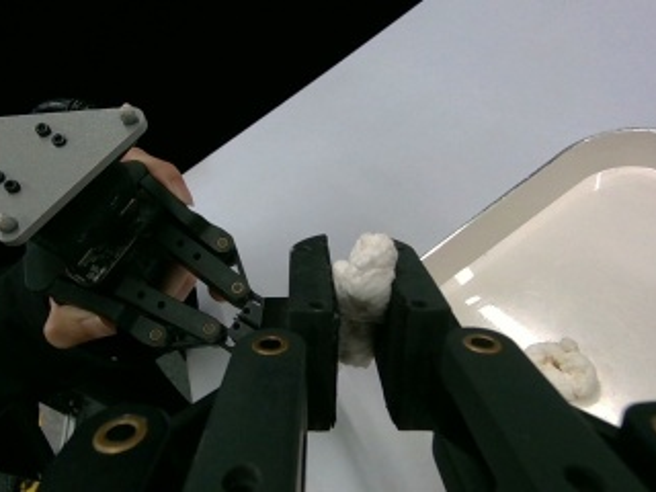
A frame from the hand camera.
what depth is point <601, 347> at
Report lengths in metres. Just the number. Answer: 0.171
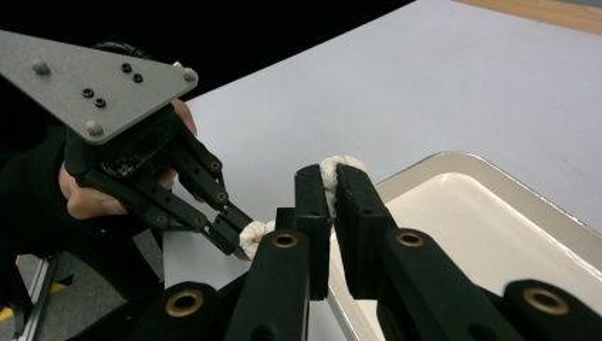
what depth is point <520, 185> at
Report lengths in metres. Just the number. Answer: 0.208
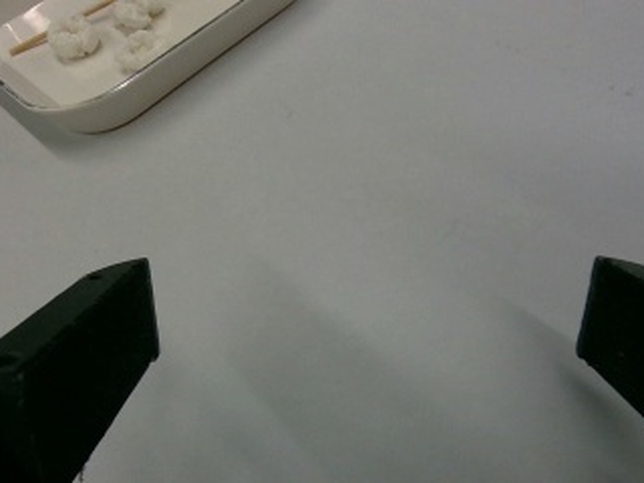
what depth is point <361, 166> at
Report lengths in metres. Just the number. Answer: 0.146
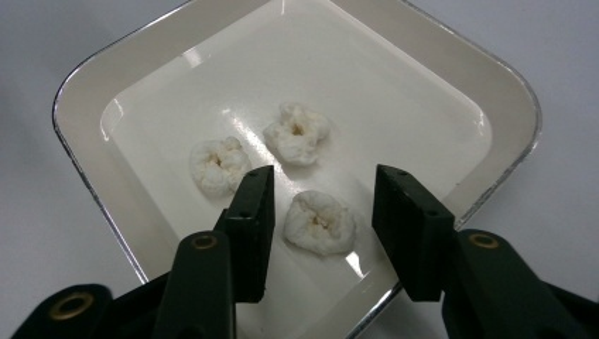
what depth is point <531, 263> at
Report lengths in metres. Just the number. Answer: 0.106
